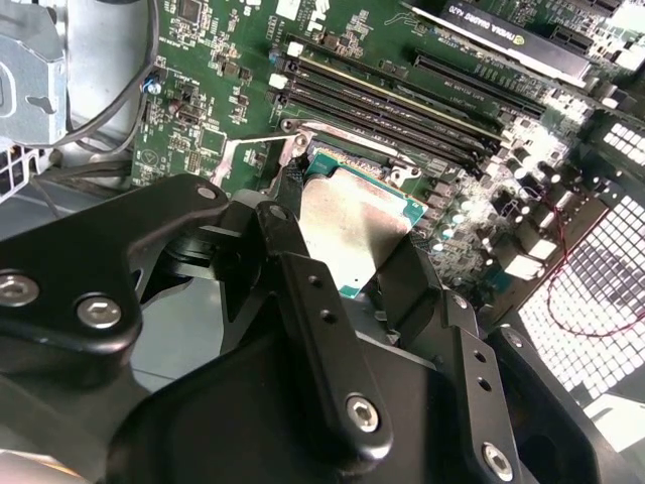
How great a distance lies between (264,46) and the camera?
0.781 feet

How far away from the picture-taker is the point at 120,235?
79 millimetres

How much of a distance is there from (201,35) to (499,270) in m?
0.279

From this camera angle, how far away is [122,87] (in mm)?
264

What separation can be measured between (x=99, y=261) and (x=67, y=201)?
0.284 metres

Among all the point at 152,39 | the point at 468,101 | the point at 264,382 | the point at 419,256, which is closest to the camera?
the point at 264,382

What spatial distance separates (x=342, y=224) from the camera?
141mm

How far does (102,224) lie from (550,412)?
110mm

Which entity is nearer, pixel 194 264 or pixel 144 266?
pixel 144 266

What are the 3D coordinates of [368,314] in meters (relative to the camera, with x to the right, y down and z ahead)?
(0.040, 0.063, 0.339)

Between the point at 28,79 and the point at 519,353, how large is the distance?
0.717 ft

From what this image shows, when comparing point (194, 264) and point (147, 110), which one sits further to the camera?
point (147, 110)

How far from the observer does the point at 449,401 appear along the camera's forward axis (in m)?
0.082

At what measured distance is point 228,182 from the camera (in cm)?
29.2

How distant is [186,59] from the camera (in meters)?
0.244

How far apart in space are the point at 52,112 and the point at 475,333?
0.659 feet

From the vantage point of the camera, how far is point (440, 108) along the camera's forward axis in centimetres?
25.2

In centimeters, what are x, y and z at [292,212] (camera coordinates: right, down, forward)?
(-0.8, -0.8, 11.9)

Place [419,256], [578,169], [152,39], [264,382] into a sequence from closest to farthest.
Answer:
1. [264,382]
2. [419,256]
3. [152,39]
4. [578,169]

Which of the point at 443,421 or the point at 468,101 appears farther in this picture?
the point at 468,101

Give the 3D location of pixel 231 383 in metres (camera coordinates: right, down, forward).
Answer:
(-0.015, 0.024, 0.066)

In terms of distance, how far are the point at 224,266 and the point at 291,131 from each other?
6.75 inches

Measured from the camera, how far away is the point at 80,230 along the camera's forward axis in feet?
0.248
